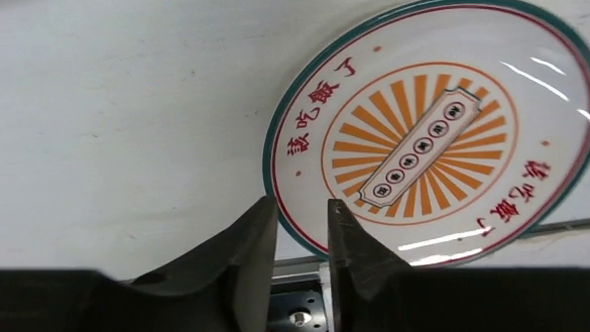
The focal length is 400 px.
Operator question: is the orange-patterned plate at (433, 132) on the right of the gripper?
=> Yes.
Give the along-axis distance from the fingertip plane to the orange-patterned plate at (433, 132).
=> 3.6 in.
